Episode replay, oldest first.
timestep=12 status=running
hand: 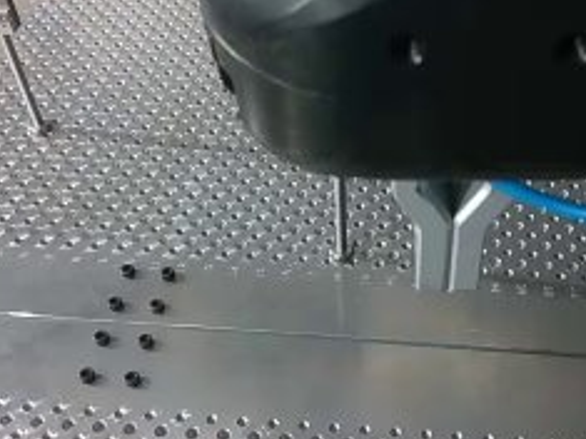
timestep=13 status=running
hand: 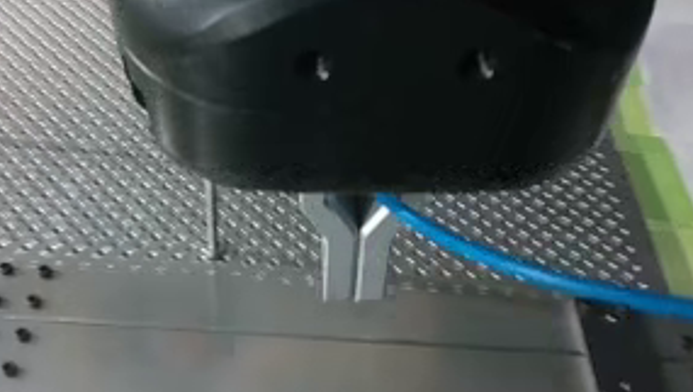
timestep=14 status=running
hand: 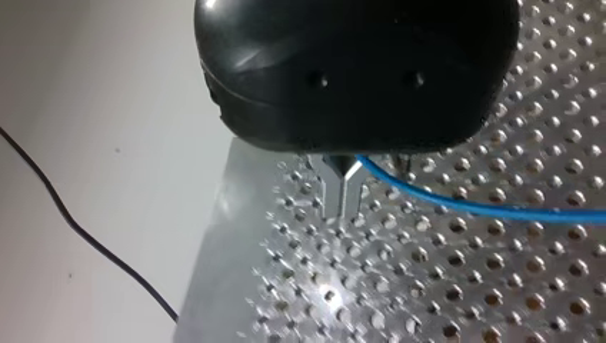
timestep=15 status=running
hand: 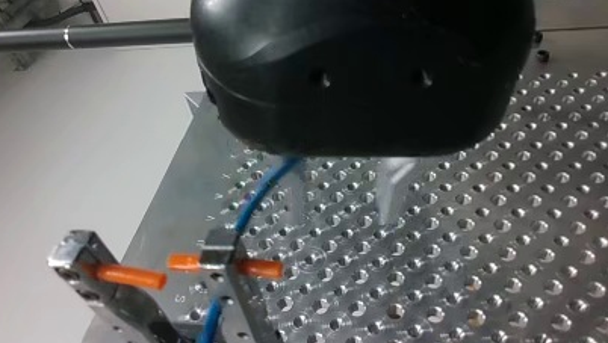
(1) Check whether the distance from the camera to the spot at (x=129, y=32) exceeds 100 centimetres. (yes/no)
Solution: No.
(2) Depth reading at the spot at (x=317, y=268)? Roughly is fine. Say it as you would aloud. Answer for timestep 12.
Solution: Fifty-eight centimetres.
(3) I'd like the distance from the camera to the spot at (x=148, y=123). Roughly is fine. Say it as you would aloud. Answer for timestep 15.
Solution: One hundred sixty-one centimetres.
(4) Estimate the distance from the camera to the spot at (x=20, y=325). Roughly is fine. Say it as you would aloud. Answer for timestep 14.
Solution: Thirty-five centimetres.
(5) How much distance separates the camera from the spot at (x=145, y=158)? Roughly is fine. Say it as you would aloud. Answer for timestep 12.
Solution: Sixty-eight centimetres.
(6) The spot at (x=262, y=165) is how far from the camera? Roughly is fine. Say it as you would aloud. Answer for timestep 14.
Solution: Thirty-two centimetres.
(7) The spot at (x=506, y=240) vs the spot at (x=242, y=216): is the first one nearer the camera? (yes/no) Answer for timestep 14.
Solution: Yes.
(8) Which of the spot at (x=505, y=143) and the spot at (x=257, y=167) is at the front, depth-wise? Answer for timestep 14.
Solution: The spot at (x=505, y=143).
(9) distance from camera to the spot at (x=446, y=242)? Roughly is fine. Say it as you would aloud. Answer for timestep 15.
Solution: Twenty-seven centimetres.
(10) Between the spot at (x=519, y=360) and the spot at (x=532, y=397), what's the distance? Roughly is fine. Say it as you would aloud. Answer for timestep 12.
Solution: Three centimetres.
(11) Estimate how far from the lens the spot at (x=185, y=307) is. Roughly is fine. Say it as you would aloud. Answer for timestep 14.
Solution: Twenty-nine centimetres.
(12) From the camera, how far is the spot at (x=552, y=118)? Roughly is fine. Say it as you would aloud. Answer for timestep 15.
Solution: Thirty-three centimetres.
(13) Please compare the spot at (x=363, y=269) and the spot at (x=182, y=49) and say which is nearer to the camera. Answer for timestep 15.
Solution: The spot at (x=363, y=269).
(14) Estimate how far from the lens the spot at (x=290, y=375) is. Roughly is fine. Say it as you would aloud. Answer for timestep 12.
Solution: Fifty-two centimetres.
